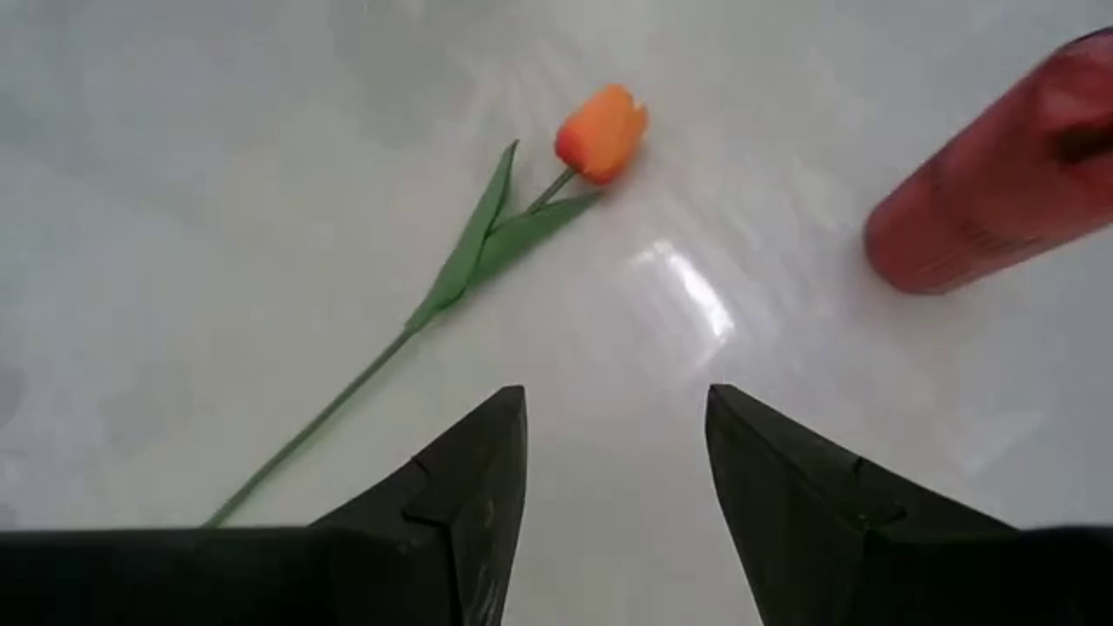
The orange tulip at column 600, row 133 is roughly 0.04 meters across.
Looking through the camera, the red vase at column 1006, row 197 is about 0.17 meters away.
